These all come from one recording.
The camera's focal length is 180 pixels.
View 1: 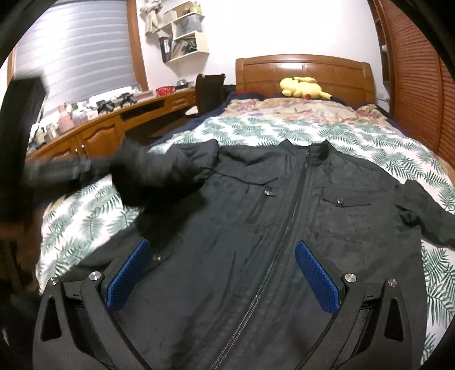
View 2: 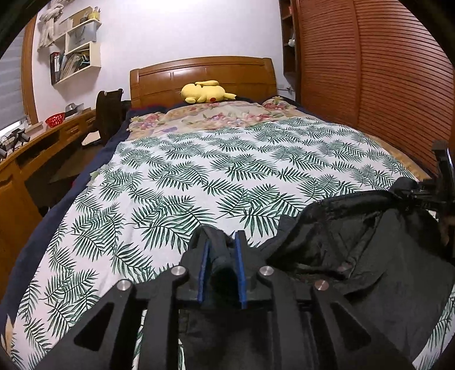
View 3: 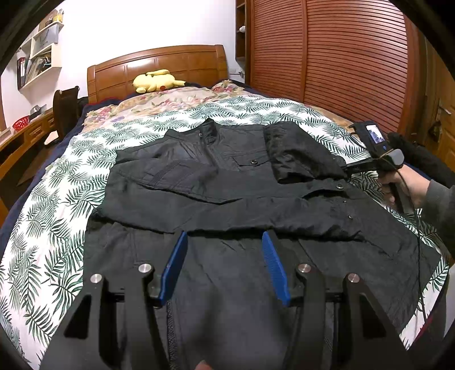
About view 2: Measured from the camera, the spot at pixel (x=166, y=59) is 1.389 m away.
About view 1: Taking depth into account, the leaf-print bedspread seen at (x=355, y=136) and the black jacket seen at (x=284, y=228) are 0.577 m apart.
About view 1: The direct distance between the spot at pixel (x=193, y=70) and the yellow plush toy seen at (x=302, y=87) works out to 1.400 m.
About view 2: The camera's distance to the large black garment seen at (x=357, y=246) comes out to 0.216 m.
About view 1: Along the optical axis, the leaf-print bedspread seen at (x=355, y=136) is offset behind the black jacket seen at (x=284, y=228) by 0.264 m.
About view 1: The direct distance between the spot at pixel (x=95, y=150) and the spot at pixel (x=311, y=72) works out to 1.932 m.
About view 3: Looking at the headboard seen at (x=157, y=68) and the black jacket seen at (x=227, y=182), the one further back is the headboard.
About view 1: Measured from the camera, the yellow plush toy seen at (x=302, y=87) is 1.212 m away.
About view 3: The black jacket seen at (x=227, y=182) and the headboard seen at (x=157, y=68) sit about 1.632 m from each other.
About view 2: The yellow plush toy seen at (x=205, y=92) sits 1.379 m from the camera.
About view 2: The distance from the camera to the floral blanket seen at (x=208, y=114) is 1.266 m.
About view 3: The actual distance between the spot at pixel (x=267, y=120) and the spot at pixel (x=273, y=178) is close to 0.387 m.
